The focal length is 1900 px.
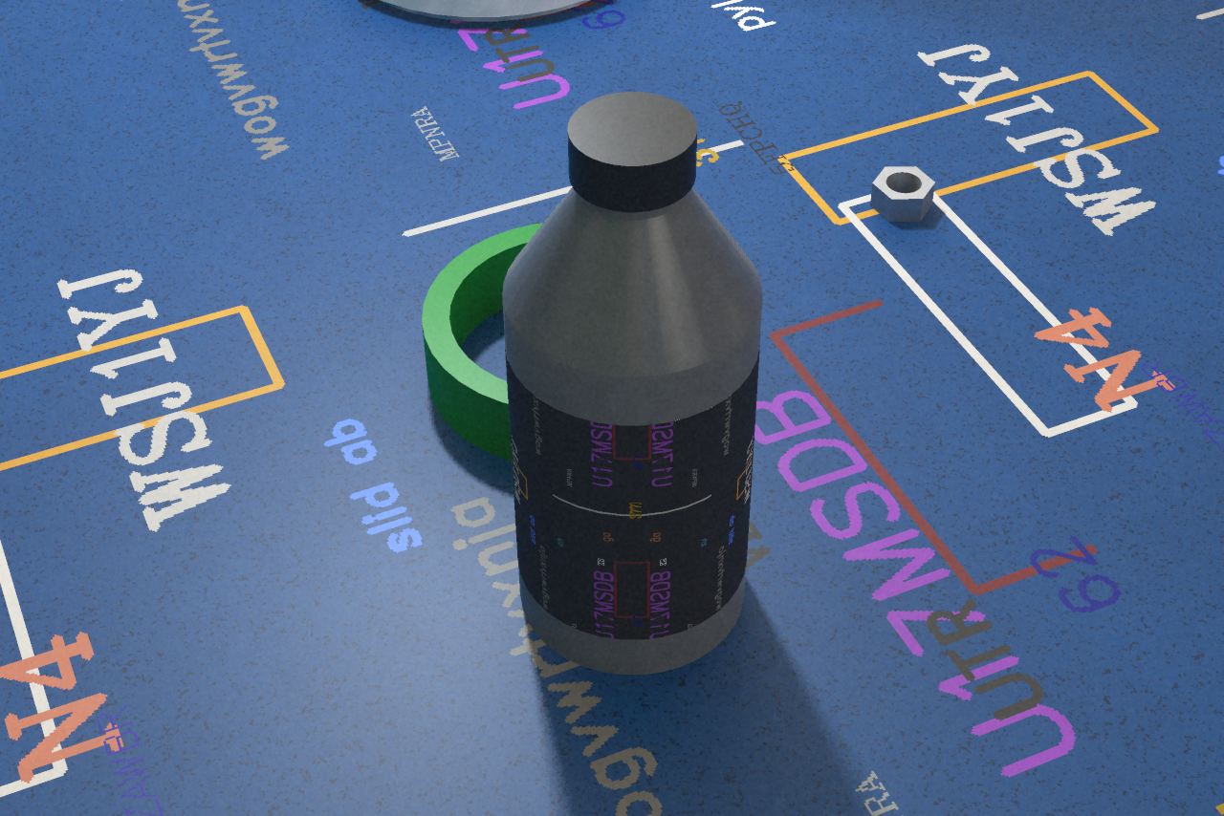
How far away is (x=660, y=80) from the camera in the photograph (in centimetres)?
73.9

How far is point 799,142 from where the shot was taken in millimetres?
708

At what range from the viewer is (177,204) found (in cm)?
68.3

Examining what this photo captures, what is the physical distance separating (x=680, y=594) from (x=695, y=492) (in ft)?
0.122

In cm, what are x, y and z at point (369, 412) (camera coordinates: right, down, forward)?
(-7.7, 0.1, 60.2)

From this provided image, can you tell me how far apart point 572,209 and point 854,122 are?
29.3 centimetres

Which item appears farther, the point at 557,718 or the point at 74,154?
the point at 74,154

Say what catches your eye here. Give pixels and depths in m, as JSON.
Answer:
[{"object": "nut", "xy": [902, 194], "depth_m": 0.667}]

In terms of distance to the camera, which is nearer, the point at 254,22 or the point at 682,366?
the point at 682,366

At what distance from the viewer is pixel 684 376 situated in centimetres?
45.1

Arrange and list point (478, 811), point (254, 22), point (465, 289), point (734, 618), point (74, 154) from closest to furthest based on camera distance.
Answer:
point (478, 811) → point (734, 618) → point (465, 289) → point (74, 154) → point (254, 22)

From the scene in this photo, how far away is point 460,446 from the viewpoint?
0.590m

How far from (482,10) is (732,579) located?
0.330m

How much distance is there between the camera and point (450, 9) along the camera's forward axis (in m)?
0.763

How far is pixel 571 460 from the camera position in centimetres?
47.2

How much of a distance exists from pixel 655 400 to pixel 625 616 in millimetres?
78

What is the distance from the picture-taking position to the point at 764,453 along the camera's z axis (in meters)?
0.587

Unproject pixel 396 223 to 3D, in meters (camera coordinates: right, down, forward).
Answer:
(-0.076, -0.066, 0.673)
